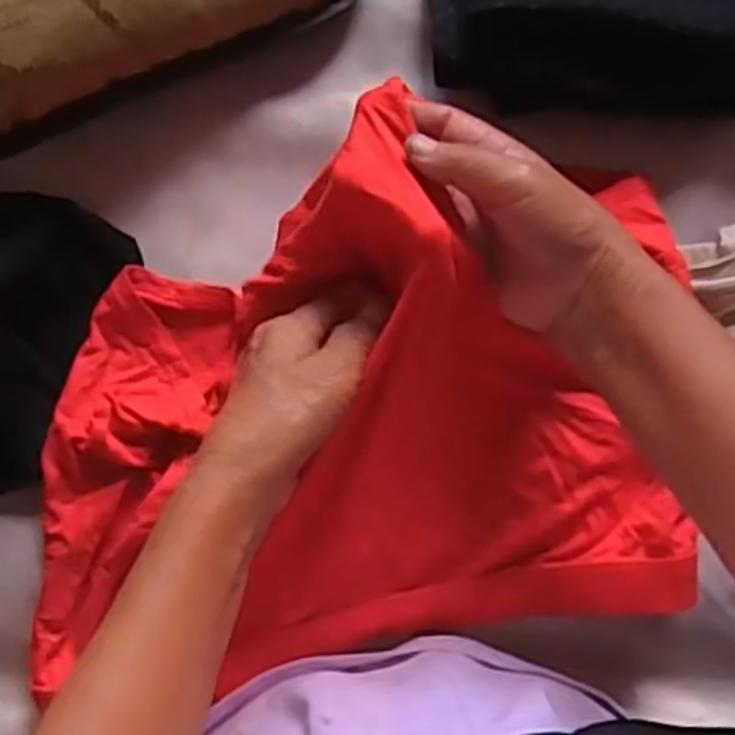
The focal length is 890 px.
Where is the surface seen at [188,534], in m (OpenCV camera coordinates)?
(-0.070, 0.065, 0.347)

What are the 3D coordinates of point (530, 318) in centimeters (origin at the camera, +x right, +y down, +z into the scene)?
(7.1, -2.2, 39.3)

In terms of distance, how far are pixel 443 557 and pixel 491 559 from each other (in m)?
0.026

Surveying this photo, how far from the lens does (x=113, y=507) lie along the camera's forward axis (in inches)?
17.44

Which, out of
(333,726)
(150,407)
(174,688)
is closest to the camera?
(174,688)

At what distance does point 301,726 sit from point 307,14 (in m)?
0.340

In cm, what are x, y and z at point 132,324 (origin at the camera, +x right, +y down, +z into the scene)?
(-12.0, -2.2, 44.8)

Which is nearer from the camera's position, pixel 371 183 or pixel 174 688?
pixel 174 688

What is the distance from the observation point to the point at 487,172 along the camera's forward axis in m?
0.368

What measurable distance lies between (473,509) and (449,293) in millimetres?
129

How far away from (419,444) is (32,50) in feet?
0.825

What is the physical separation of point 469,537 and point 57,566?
20.7 cm

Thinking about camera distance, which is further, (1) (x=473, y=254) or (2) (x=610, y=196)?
(2) (x=610, y=196)

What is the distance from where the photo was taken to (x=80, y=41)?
390 millimetres

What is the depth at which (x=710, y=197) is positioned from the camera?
0.504m

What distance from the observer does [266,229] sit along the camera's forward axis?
0.469 meters

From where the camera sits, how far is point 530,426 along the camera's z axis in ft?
1.525

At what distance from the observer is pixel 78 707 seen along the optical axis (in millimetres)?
302

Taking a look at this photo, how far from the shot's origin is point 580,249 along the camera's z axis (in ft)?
1.219

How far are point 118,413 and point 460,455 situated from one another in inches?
6.68

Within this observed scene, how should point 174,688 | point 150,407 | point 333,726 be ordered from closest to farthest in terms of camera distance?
point 174,688, point 333,726, point 150,407

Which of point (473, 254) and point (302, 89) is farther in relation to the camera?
point (302, 89)

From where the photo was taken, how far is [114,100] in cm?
44.5
